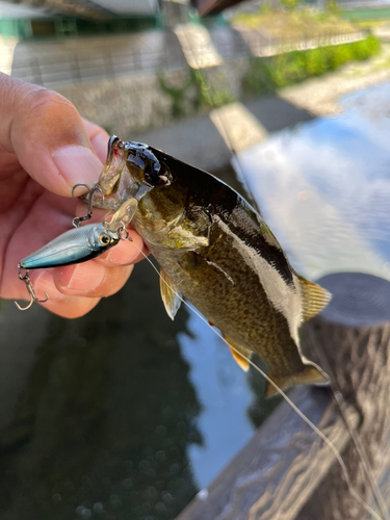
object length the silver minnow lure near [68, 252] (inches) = 1.7
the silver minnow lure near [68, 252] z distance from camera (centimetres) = 14.8
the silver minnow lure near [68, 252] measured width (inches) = 0.5
